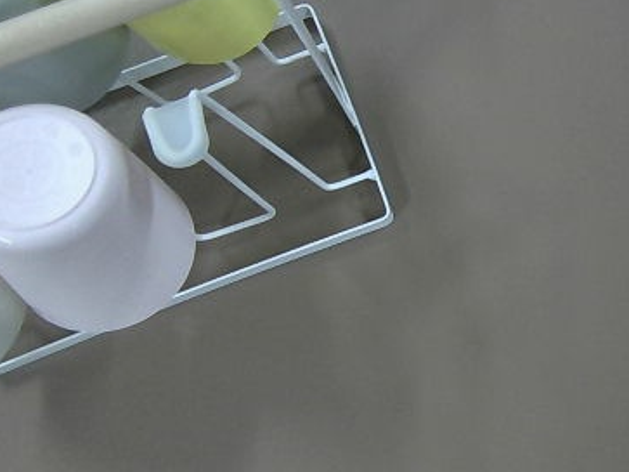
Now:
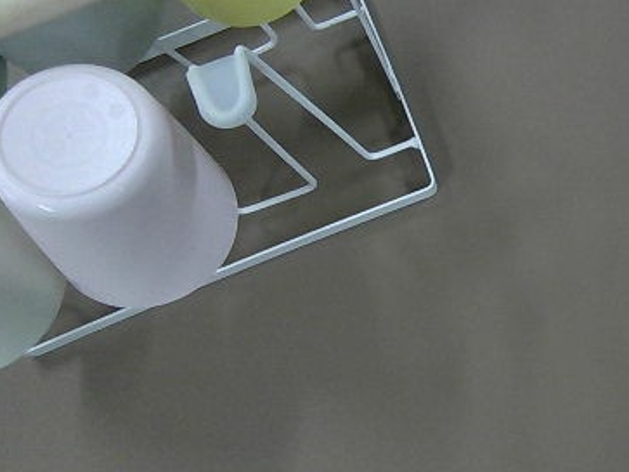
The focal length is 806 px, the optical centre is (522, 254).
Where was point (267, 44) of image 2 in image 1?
[231, 77]
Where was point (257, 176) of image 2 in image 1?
[217, 204]
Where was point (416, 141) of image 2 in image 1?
[373, 173]
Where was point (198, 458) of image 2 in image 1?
out of view
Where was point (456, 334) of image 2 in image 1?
[408, 358]
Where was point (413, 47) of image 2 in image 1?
[373, 82]
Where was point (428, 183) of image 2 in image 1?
[384, 212]
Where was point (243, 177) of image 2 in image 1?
[203, 205]
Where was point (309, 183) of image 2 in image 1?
[268, 211]
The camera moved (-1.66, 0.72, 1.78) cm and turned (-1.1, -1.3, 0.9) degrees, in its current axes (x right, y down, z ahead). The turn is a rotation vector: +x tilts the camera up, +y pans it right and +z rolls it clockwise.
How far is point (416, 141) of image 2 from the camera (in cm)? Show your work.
Same point in image 1: (373, 173)
Lens distortion: small
Corrected for the turn = (373, 173) rotated by (1.1, 1.3, -0.9) degrees = (390, 160)
Parallax in x = 390 − 416 = -26 px
Pixels from centre = 390 − 522 = -132 px
Depth = (focal length × move right − pixels from centre × move ahead) / parallax = (806 × (-1.66) − (-132) × 1.78) / (-26) = (-1337.96 − (-234.96)) / (-26) = -1103 / (-26) = 42.4 cm
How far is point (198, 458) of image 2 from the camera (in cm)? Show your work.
Same point in image 1: out of view, so can't triangulate
Depth ≈ 40.2 cm
